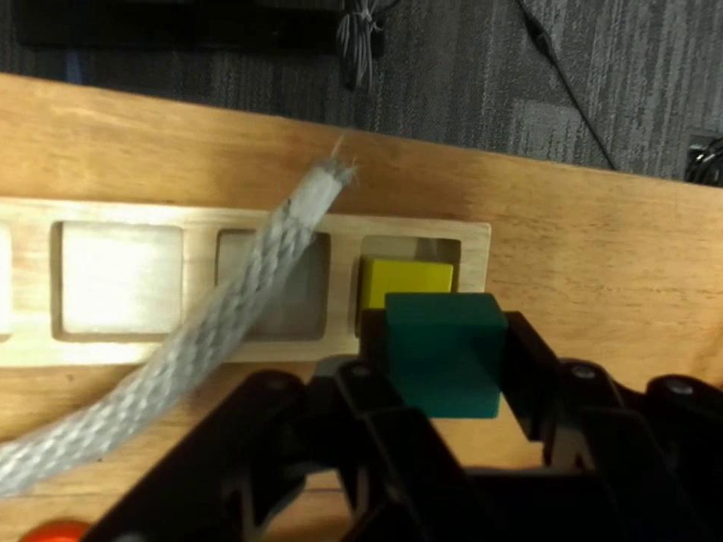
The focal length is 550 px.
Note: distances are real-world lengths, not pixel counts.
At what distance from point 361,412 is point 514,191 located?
0.146 m

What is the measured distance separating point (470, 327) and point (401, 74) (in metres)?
1.035

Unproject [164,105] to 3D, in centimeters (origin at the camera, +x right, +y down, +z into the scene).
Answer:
(-6.5, -5.5, 18.0)

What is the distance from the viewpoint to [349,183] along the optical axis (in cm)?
20.3

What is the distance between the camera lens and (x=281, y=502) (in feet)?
0.382

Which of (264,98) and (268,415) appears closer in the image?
(268,415)

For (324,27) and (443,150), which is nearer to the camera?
(443,150)

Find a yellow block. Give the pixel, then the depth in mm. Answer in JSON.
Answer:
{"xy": [408, 278], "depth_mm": 204}

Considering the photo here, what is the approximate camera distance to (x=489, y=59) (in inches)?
45.32

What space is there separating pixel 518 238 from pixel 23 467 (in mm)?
197

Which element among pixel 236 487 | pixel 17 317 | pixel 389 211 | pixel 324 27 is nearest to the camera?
pixel 236 487

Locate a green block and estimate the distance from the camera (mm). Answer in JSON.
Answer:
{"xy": [446, 368], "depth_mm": 156}

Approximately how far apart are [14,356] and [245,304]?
2.97 inches

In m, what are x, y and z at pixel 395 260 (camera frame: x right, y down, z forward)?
(0.013, -0.004, 0.204)

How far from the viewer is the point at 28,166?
0.565 feet

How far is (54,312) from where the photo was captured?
17.8 centimetres

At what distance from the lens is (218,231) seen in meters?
0.187

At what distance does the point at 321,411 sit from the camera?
119 mm

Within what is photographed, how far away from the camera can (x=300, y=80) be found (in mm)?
1044
